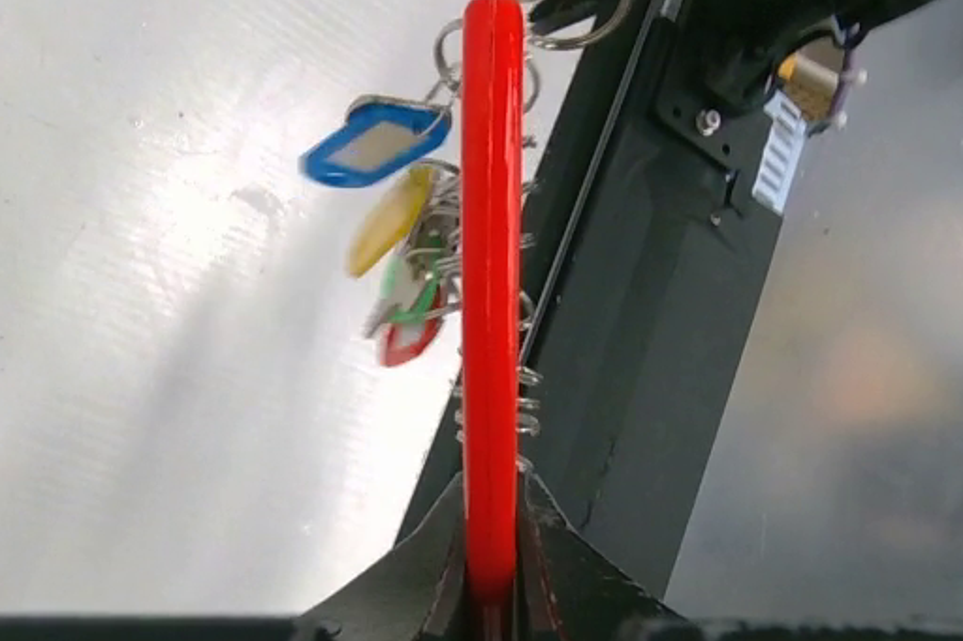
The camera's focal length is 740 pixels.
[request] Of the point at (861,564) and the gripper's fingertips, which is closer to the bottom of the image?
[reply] the point at (861,564)
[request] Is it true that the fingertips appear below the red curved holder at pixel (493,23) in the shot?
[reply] yes
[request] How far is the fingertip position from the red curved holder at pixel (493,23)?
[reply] 8.7 centimetres
